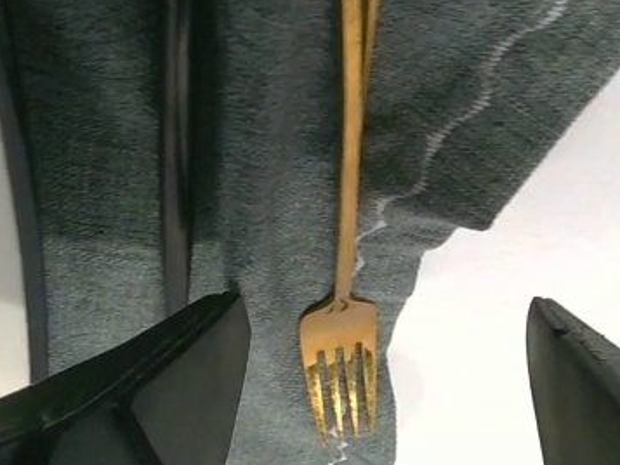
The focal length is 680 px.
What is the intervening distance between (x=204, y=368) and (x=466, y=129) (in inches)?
2.83

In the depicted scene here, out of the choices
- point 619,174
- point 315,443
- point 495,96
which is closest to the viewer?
point 495,96

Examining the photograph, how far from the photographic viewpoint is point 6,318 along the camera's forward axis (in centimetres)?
16.1

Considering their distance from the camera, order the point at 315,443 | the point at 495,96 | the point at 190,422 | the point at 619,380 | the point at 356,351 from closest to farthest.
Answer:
the point at 619,380
the point at 190,422
the point at 495,96
the point at 356,351
the point at 315,443

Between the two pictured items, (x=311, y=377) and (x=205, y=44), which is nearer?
(x=205, y=44)

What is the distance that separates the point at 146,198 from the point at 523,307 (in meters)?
0.135

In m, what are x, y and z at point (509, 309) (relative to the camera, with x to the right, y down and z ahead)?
(0.067, 0.026, 0.222)

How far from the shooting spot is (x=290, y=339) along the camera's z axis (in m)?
0.204

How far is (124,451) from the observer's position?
0.299ft

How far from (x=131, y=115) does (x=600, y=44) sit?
9.1 cm

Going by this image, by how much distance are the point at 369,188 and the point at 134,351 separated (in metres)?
0.066

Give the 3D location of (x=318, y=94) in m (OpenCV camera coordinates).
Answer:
(0.002, -0.026, 0.130)

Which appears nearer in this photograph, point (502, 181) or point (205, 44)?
point (205, 44)

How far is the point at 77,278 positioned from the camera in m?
0.159

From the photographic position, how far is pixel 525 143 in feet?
0.484

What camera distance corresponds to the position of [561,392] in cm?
10.8

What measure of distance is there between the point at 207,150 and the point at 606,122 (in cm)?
9.3

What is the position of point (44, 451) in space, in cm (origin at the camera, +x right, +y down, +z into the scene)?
(-2.7, 2.2, 7.3)

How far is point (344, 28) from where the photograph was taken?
0.117 meters

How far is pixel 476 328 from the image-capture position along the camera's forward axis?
229mm

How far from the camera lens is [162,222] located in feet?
0.490

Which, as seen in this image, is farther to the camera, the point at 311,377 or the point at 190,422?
the point at 311,377

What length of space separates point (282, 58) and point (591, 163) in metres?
0.092
